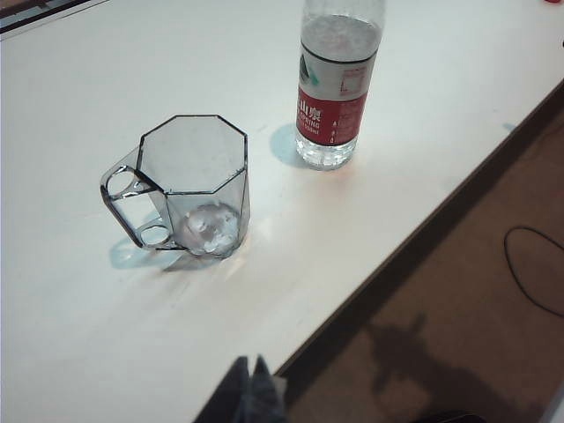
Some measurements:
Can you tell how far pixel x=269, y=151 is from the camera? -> ~427 mm
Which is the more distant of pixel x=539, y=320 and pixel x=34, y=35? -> pixel x=539, y=320
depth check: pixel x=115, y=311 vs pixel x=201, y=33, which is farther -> pixel x=201, y=33
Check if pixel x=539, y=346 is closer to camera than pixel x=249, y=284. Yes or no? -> no
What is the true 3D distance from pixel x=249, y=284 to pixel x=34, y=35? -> ~466 mm
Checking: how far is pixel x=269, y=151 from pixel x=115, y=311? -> ~215 mm
